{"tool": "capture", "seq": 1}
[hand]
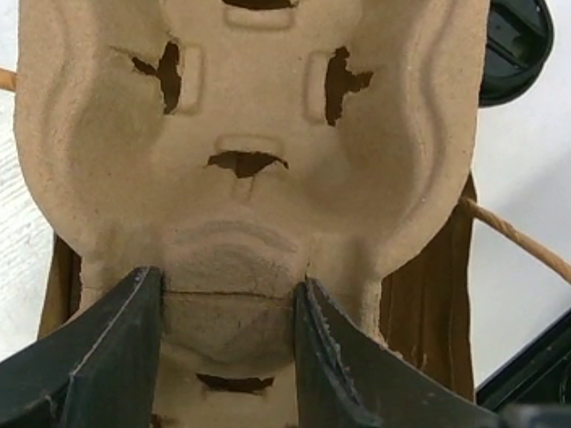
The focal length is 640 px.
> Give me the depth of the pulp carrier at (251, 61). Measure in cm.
17.6 centimeters
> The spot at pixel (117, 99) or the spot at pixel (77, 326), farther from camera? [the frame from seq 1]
the spot at pixel (117, 99)
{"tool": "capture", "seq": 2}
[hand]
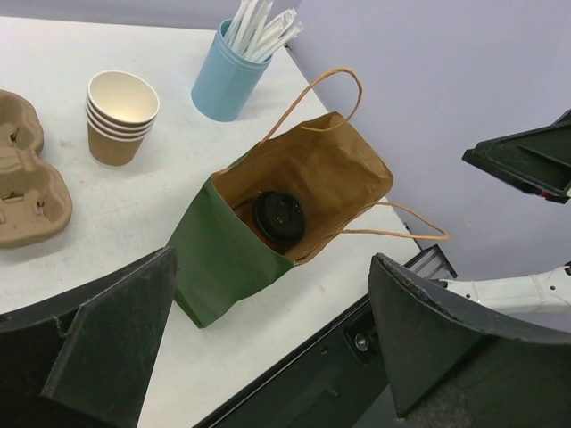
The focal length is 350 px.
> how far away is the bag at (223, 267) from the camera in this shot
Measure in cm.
35.6 centimeters
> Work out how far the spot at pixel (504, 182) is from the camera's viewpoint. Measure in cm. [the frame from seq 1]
50.2 centimeters
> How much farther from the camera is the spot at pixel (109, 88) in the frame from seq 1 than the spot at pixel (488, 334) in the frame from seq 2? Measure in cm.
8.7 centimeters
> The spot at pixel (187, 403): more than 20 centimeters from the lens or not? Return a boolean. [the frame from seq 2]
true
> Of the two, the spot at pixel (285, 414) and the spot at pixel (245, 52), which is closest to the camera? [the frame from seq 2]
the spot at pixel (285, 414)
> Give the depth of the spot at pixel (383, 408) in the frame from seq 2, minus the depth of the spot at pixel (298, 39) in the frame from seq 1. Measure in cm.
42.1 centimeters
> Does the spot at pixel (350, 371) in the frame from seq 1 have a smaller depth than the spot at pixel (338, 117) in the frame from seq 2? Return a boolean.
true
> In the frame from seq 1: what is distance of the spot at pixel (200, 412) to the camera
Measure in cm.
16.7 centimeters
